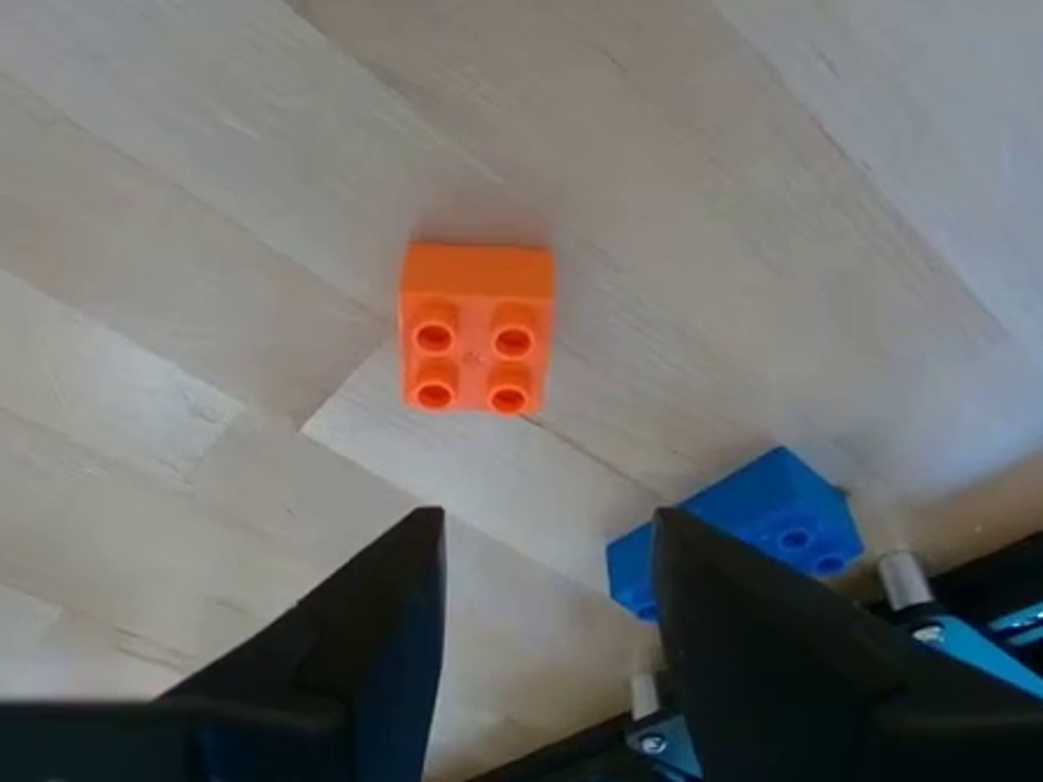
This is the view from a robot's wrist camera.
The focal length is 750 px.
If the small blue block at (771, 503) slid into the small orange block at (476, 289), which way would the small orange block at (476, 289) get knocked from the camera's view, left or right?
left
If a bug swapped left and right in a detector, which object would it wrongly call the left one, the small orange block at (476, 289) or the small blue block at (771, 503)?
the small blue block
